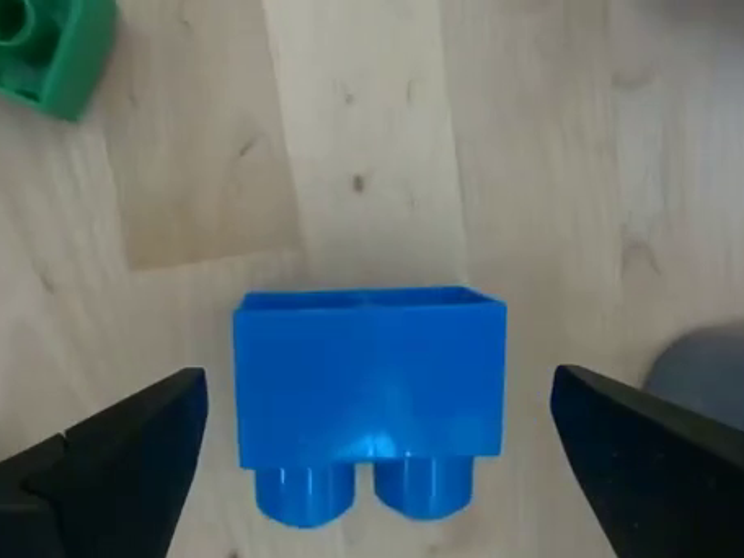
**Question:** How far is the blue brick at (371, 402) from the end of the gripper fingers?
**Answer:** about 0.5 cm

